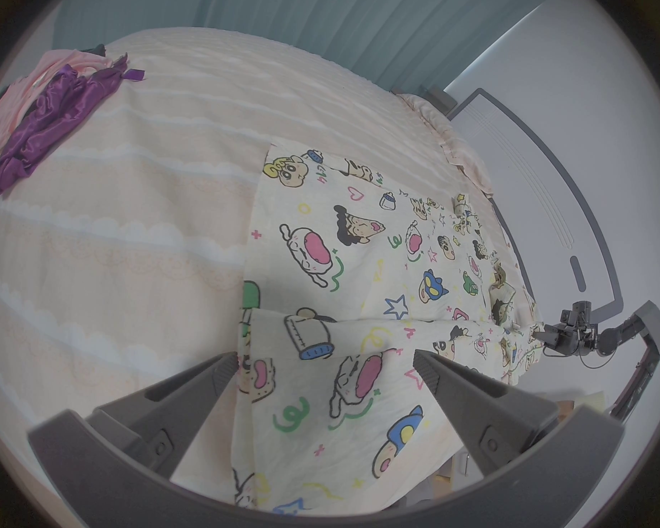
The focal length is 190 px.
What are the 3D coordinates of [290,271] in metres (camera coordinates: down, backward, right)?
(0.006, -0.133, -0.029)

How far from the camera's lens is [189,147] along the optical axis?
0.436ft

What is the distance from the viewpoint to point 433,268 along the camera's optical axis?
22.9 centimetres

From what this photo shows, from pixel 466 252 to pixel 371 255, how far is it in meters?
0.27

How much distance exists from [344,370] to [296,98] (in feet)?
1.30

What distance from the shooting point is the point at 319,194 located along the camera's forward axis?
17.9 cm

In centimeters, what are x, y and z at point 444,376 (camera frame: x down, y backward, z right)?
(4.8, -6.5, 4.9)

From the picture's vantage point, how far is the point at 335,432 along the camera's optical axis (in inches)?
3.55

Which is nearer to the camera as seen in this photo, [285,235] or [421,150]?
[285,235]

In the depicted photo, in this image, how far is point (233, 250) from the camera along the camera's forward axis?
0.12 m

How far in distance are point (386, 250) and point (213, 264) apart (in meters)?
0.15

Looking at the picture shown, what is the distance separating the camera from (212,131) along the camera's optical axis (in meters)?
0.15

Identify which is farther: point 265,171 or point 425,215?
point 425,215

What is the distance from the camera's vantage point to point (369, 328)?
13.5 centimetres

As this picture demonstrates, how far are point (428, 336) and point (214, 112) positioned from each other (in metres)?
0.34

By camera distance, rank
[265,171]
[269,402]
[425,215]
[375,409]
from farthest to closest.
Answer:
1. [425,215]
2. [265,171]
3. [375,409]
4. [269,402]

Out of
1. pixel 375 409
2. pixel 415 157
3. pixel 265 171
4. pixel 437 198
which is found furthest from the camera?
pixel 415 157

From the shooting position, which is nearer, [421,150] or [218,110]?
[218,110]

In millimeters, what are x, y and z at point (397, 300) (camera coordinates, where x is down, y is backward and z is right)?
(34, -164, 62)

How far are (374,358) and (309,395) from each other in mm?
54

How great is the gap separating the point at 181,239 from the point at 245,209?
0.177 feet

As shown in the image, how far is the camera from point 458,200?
37.8 centimetres

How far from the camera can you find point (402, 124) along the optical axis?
1.674ft
